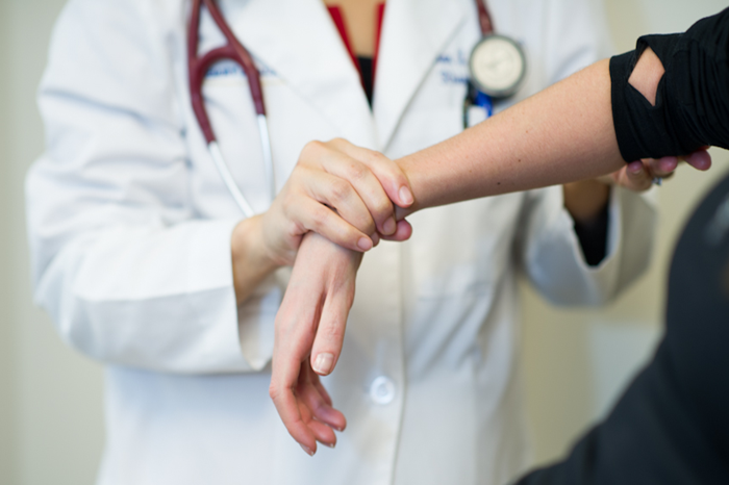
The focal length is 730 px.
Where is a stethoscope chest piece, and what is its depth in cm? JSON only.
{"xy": [497, 66], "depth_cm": 52.3}
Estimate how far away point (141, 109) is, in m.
0.509
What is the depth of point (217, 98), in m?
0.515
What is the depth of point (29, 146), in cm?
73.2
